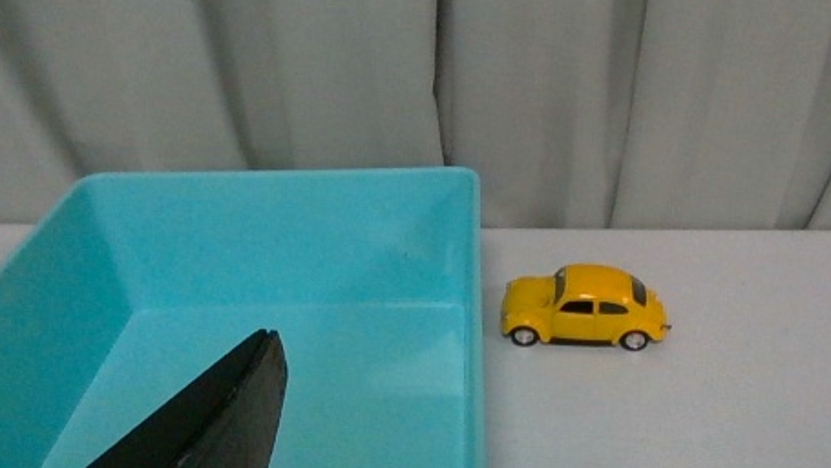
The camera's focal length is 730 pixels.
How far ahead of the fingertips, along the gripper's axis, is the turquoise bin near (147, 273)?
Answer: Roughly 30.1 cm.
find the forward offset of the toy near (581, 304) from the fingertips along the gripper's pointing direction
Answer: Roughly 27.0 cm.
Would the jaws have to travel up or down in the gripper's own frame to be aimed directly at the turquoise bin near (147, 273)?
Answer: Down.
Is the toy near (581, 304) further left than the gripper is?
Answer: No.
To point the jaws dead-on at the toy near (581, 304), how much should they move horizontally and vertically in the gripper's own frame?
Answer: Right 4.0 cm; down 21.7 cm.
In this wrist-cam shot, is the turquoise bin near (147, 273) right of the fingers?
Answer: No.
